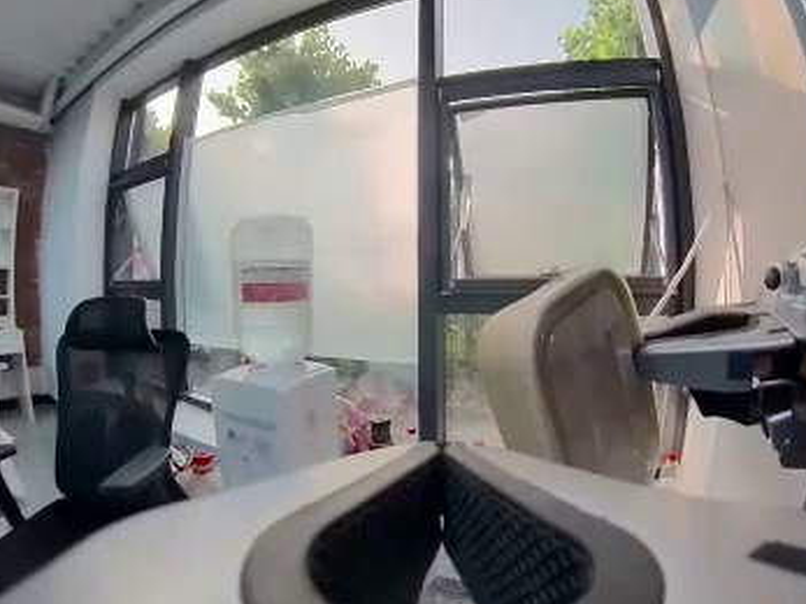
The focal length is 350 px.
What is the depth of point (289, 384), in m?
0.973
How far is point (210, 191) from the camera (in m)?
1.907
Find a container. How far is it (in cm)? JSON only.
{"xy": [268, 252], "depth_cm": 100.7}
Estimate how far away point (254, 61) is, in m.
1.799
